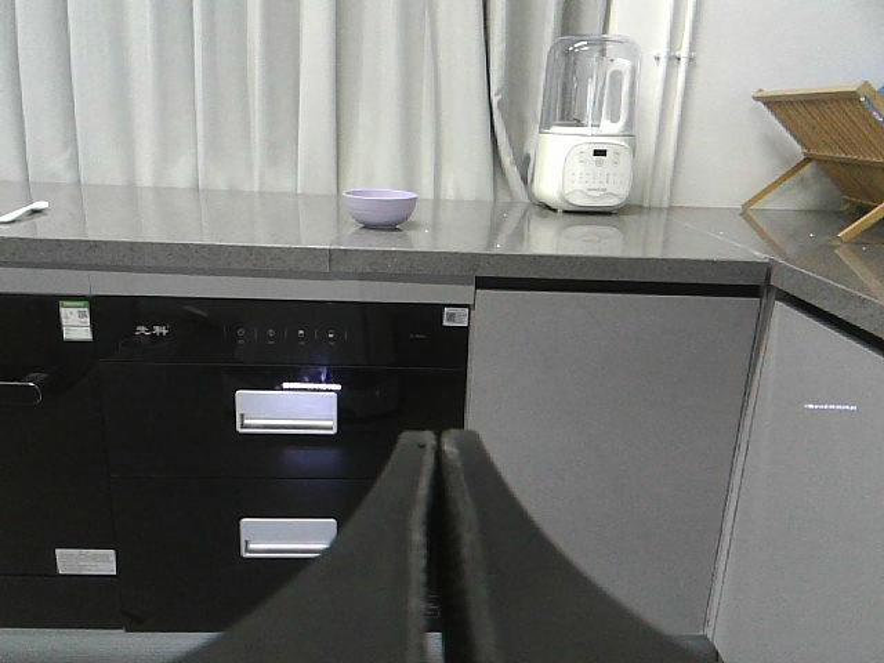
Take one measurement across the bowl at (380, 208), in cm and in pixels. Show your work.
Actual size: about 11.5 cm
Edge pixels: (347, 208), (413, 208)
Apparent size = 413 - 347 = 66 px
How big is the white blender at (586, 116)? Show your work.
Actual size: about 36.4 cm
Edge pixels: (579, 210), (593, 36)
Apparent size = sqrt((593 - 579)^2 + (210 - 36)^2) = 175 px
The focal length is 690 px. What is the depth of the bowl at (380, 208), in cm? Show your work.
Depth = focal length * actual size / apparent size = 690 * 11.5 / 66 = 120.2 cm
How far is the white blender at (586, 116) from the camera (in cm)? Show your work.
Depth = focal length * actual size / apparent size = 690 * 36.4 / 175 = 143.5 cm
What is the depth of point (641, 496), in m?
1.207
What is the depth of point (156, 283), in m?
1.062
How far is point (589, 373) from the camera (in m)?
1.130
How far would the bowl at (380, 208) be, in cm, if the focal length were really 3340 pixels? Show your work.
Depth = focal length * actual size / apparent size = 3340 * 11.5 / 66 = 582.0 cm
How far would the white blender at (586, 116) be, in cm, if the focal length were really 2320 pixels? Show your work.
Depth = focal length * actual size / apparent size = 2320 * 36.4 / 175 = 482.6 cm
